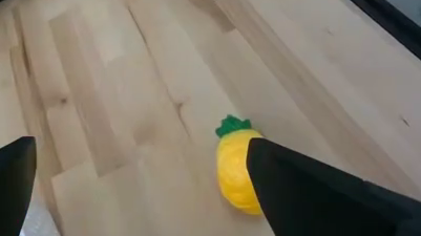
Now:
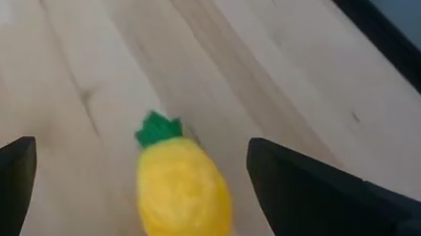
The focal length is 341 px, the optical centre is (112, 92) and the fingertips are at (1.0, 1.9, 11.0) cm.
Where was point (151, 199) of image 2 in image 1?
[226, 166]
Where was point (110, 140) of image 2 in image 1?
[197, 136]
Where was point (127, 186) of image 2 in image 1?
[208, 168]
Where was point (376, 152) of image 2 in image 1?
out of view
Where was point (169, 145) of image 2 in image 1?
[238, 133]
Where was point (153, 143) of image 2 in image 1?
[228, 132]
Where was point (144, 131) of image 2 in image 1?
[222, 127]
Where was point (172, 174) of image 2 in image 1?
[240, 149]
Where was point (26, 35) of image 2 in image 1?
[134, 64]
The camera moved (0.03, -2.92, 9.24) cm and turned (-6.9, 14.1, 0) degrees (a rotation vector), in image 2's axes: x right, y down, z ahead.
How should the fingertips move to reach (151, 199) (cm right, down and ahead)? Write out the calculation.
In image 1: (226, 166)
Lens distortion: small
With the camera's turn undone = (226, 166) rotated by (6.9, -14.1, 0) degrees = (137, 121)
Parallax in y = 121 - 199 = -78 px
Pixels from centre = 121 - 92 = 29 px
Depth = (focal length * move down - pixels from centre * move ahead) / parallax = (341 * (-2.92) - 29 * 9.24) / (-78) = (-995.72 - 267.96) / (-78) = -1263.68 / (-78) = 16.2 cm
Right of the camera = (x - centre x) * depth / focal length = (151 - 112) * 16.2 / 341 = 1.9 cm
Down from the camera = (y - centre y) * depth / focal length = (199 - 92) * 16.2 / 341 = 5.1 cm
From the fingertips = (right, down, depth) - fingertips = (1.9, 5.1, 16.2) - (1.0, 1.9, 11.0) = (0.9, 3.2, 5.2) cm
If I closed now, would that point be between the fingertips? no
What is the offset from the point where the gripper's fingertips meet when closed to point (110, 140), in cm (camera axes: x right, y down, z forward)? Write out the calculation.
In image 1: (197, 136)
Lens distortion: small
With the camera's turn undone = (197, 136) rotated by (6.9, -14.1, 0) degrees = (111, 94)
Parallax in y = 94 - 140 = -46 px
Pixels from centre = 94 - 92 = 2 px
Depth = (focal length * move down - pixels from centre * move ahead) / parallax = (341 * (-2.92) - 2 * 9.24) / (-46) = (-995.72 - 18.48) / (-46) = -1014.2 / (-46) = 22.0 cm
Right of the camera = (x - centre x) * depth / focal length = (110 - 112) * 22.0 / 341 = -0.1 cm
Down from the camera = (y - centre y) * depth / focal length = (140 - 92) * 22.0 / 341 = 3.1 cm
From the fingertips = (right, down, depth) - fingertips = (-0.1, 3.1, 22.0) - (1.0, 1.9, 11.0) = (-1.1, 1.2, 11.0) cm
If I closed now, would that point be between the fingertips? no
